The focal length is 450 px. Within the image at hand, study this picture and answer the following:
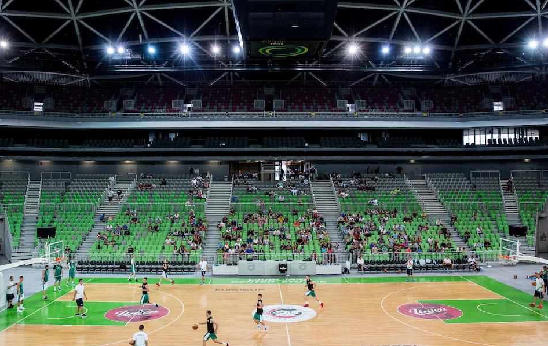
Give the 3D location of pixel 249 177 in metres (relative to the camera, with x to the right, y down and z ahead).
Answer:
(-2.66, 0.44, 48.57)

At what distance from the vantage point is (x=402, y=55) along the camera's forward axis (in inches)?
1798

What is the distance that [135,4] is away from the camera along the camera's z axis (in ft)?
121

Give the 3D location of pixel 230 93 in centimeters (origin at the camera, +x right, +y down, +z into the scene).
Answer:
(-501, -919, 5226)

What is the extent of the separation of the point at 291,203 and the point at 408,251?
11690 millimetres

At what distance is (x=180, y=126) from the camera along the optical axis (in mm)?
47432

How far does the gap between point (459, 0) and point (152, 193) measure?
32.4 metres

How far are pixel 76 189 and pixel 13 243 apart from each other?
33.5 ft

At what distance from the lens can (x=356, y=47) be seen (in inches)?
1730

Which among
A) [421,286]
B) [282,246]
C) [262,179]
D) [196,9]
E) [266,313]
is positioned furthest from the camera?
[262,179]

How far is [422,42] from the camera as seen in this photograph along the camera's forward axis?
4370 cm

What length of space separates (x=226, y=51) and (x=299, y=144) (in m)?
13.0

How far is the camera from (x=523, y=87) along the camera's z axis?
51.0m

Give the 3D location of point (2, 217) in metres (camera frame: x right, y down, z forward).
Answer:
(-22.85, 3.75, 37.47)

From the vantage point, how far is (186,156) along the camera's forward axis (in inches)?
1955

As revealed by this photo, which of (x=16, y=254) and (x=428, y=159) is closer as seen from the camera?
(x=16, y=254)

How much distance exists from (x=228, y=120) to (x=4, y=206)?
22435 millimetres

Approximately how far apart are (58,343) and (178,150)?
32800 mm

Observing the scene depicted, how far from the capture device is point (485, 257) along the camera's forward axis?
34.4 meters

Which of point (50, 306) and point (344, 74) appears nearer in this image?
point (50, 306)

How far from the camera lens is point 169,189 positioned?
44305 mm

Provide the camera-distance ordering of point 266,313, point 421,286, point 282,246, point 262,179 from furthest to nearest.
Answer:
1. point 262,179
2. point 282,246
3. point 421,286
4. point 266,313
